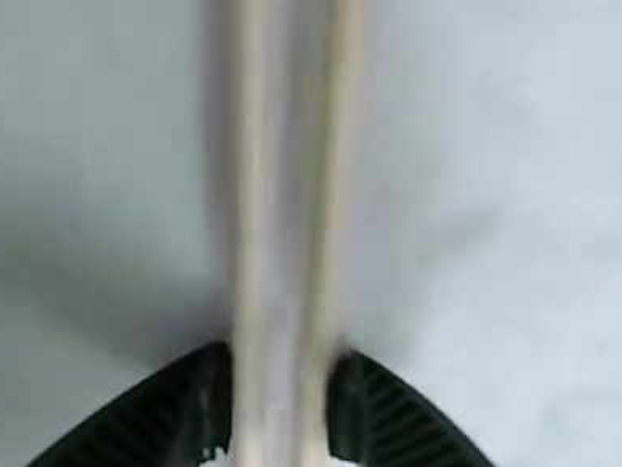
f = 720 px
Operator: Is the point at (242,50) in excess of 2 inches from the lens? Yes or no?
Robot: yes
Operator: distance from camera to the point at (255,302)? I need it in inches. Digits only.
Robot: 5.2
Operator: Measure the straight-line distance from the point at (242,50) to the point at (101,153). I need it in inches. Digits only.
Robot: 1.1
